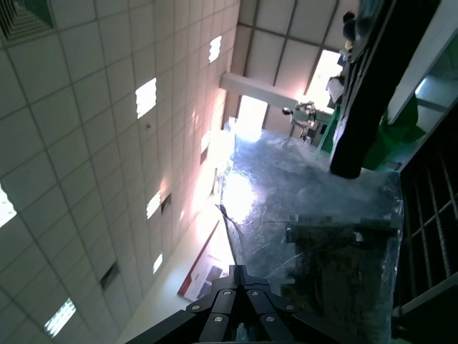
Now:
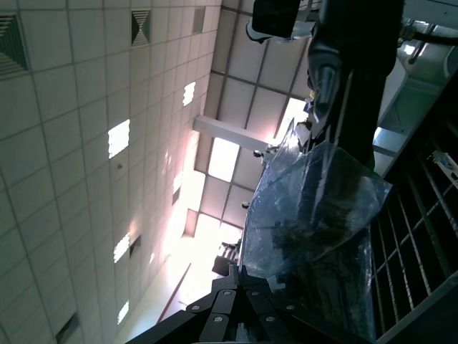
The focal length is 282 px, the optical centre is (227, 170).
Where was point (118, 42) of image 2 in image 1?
out of view
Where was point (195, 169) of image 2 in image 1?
[222, 128]
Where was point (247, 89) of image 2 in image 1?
[277, 42]
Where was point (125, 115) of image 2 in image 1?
[151, 74]
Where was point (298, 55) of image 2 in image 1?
[333, 2]
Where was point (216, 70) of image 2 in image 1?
[243, 22]
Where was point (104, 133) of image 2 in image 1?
[131, 93]
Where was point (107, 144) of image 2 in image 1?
[135, 104]
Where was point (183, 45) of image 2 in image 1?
out of view
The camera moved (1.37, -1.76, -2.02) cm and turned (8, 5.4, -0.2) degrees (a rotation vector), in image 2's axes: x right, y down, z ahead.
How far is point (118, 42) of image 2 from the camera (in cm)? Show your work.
In image 1: out of view, so can't triangulate
Depth by eye ≈ 267.8 cm
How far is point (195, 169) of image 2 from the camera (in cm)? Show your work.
In image 1: (222, 128)
Lens distortion: small
Corrected for the turn = (222, 128) rotated by (-8, -5.4, 0.2) degrees = (196, 168)
Shift in x = 196 - 195 = 1 px, too small to triangulate
Depth by eye ≈ 675.4 cm
